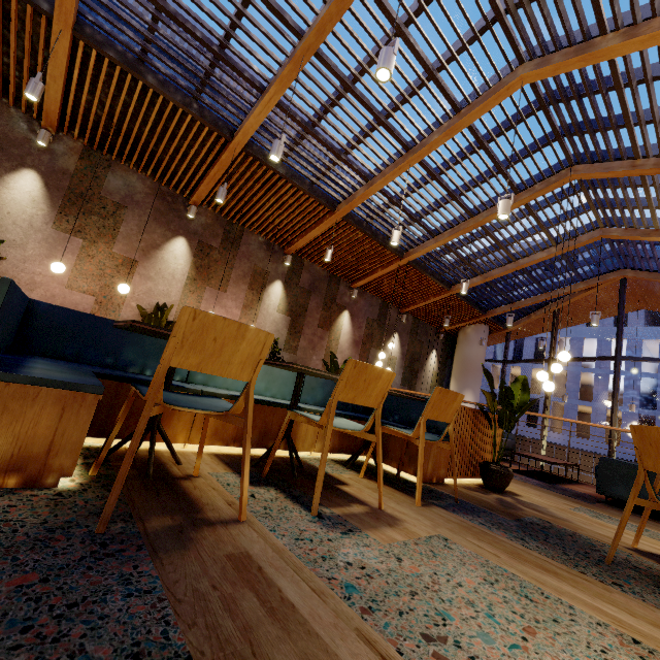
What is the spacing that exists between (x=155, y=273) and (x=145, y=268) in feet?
0.67

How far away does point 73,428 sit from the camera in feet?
4.71

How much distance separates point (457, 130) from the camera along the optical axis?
19.4 ft

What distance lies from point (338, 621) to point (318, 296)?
938 cm

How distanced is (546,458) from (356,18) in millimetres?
7492

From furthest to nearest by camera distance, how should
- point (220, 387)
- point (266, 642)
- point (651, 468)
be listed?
point (220, 387), point (651, 468), point (266, 642)

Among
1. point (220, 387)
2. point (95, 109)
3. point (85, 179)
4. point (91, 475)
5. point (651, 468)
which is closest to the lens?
point (91, 475)

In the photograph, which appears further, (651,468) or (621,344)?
(621,344)

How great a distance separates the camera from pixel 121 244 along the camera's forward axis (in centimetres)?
684

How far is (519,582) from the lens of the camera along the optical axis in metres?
1.49

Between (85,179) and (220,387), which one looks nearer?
(220,387)

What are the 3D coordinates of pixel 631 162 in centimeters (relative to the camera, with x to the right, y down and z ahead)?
(547, -304, 598)

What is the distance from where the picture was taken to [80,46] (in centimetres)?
493

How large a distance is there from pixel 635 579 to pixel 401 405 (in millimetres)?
2284

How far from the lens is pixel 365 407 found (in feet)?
13.8

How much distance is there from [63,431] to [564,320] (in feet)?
53.9

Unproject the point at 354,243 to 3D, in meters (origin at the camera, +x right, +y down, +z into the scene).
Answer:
(0.67, -2.37, 9.09)

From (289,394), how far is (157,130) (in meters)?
5.84

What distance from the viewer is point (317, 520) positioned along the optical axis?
1.67m

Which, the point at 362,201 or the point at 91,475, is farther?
the point at 362,201

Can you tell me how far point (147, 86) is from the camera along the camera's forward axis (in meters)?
5.39

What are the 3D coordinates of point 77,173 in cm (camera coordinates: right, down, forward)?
(-487, -302, 638)

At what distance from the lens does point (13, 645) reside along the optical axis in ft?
2.24
